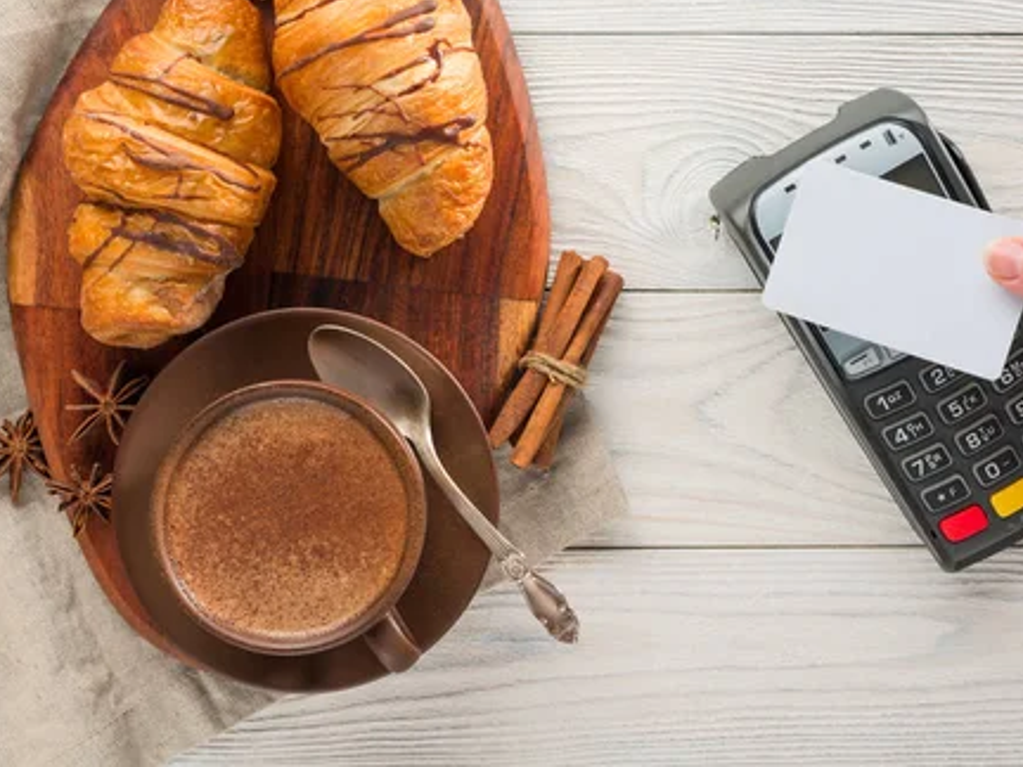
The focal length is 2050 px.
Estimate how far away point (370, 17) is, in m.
0.714
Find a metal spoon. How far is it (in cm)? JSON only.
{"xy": [413, 424], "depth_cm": 73.8}
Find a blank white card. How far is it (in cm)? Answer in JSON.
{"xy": [896, 268], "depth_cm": 72.8}
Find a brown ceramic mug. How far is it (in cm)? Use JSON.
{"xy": [292, 521], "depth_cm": 71.1}
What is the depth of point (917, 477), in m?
0.768
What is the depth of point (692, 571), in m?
0.801
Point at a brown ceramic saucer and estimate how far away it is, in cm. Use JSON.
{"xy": [290, 361], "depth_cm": 73.9}
